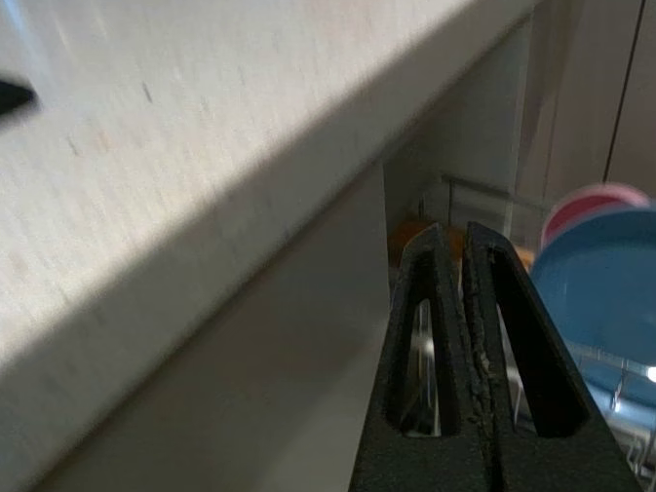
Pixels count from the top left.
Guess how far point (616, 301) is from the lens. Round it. Approx. 48 cm
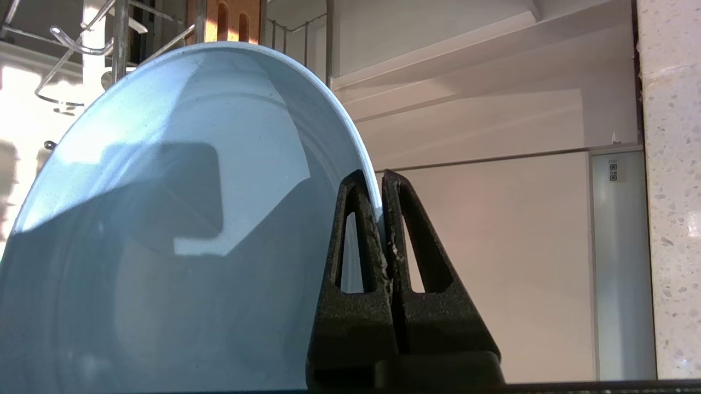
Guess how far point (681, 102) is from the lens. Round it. Approx. 24 cm
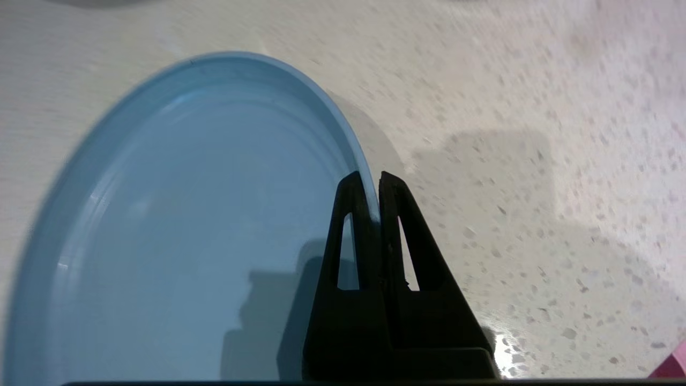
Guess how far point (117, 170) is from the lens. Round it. Approx. 21 cm
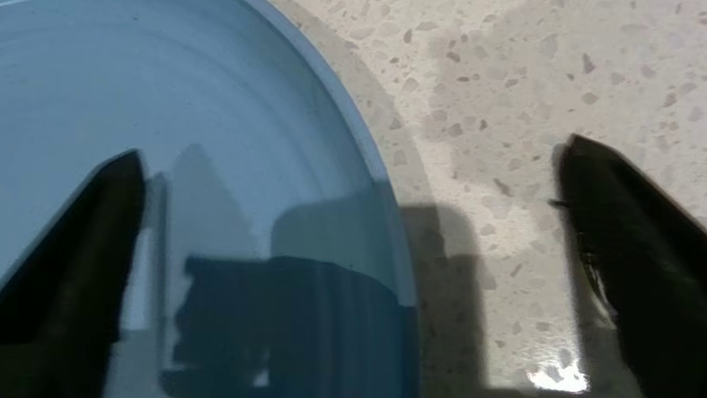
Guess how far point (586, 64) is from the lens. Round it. Approx. 13 cm
